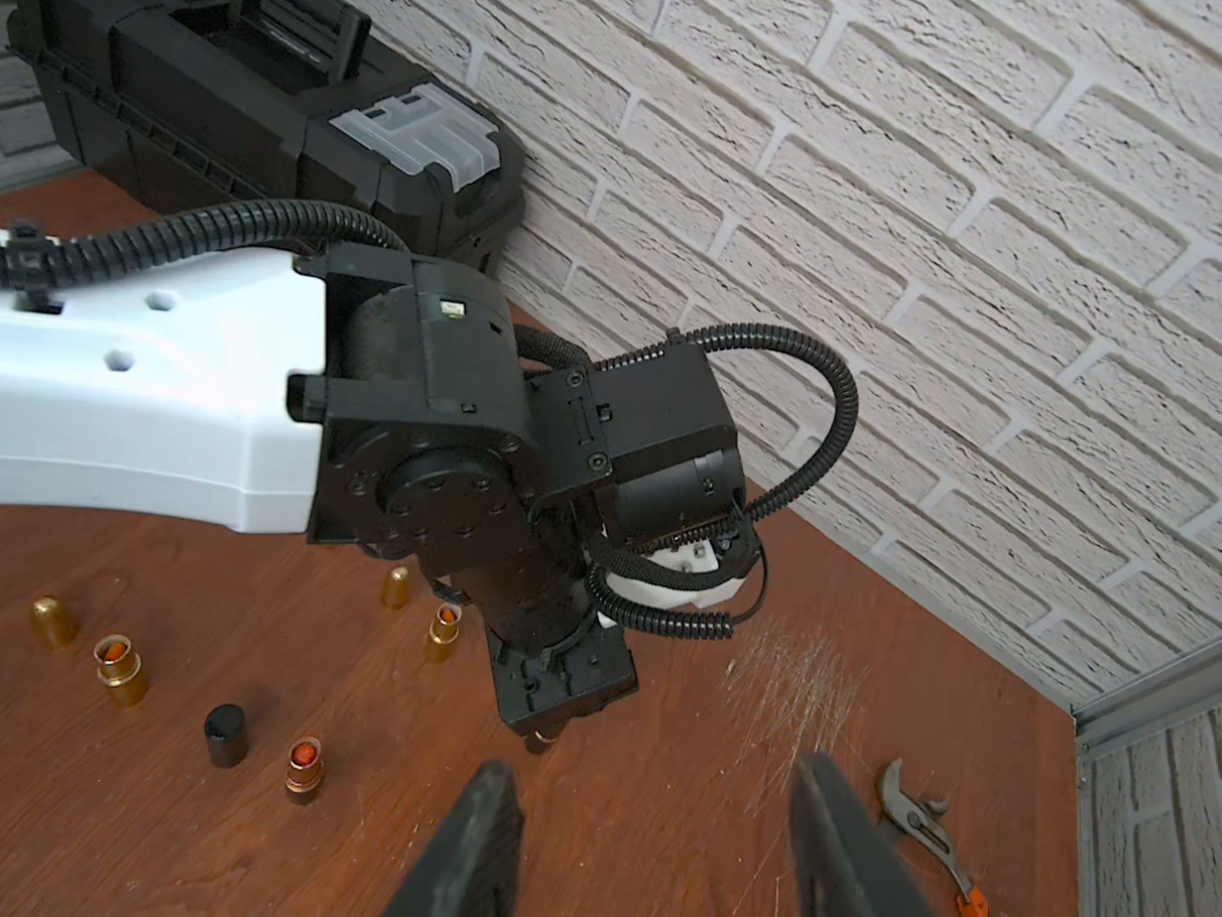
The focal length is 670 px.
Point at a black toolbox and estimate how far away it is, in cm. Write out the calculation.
Position in the image: (222, 87)
Endpoints: (9, 39), (504, 127)
Apparent size = sqrt((504 - 9)**2 + (127 - 39)**2) = 503 px
Real size ~ 42.1 cm
Distance = focal length * real size / apparent size = 670 * 42.1 / 503 = 56.1 cm
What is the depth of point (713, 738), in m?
0.534
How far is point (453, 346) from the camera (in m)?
0.199
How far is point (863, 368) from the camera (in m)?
0.648
